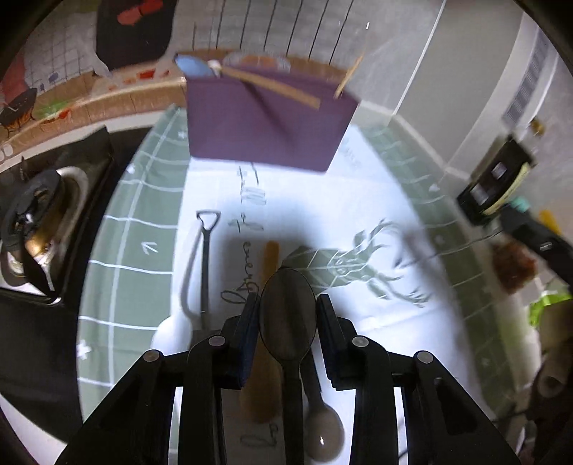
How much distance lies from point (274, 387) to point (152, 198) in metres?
0.200

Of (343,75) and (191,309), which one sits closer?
(191,309)

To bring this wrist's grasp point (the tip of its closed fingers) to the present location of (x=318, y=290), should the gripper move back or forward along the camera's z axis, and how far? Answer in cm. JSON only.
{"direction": "forward", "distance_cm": 5.0}

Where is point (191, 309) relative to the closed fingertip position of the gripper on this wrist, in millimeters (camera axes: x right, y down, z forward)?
(-71, 16, 18)

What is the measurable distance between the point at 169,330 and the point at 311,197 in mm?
192

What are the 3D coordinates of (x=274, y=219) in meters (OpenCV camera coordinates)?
(-0.013, -0.022, 0.214)

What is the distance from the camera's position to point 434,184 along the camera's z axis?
31.0 cm

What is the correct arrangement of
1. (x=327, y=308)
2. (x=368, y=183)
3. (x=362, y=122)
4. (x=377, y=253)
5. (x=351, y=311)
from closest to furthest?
(x=327, y=308)
(x=351, y=311)
(x=377, y=253)
(x=368, y=183)
(x=362, y=122)

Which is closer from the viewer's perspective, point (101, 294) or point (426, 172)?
point (101, 294)

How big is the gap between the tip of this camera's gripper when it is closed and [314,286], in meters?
0.056

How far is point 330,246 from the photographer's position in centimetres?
21.0

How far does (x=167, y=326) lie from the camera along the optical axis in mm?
133

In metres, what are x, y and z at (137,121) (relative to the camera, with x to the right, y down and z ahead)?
(-0.260, -0.210, 0.272)

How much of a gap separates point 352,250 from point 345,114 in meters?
0.146

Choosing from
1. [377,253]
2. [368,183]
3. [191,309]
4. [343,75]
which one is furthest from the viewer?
[343,75]

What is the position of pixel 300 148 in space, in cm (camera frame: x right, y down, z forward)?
(1.5, -10.8, 23.8)

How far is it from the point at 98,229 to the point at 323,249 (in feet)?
0.703

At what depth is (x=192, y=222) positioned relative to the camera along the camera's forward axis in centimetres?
19.1

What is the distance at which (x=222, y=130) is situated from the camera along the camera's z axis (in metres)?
0.210

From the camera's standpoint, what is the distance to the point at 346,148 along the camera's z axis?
13.11 inches

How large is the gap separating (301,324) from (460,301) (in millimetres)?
235

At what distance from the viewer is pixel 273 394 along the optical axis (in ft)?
0.409

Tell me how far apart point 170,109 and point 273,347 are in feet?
1.245

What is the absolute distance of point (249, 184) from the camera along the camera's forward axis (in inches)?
9.18

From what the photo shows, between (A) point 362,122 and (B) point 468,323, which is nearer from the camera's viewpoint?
(B) point 468,323

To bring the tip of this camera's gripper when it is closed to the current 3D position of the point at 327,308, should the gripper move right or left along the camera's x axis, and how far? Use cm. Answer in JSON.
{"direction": "right", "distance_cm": 1.9}

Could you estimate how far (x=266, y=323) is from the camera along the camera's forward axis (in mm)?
104
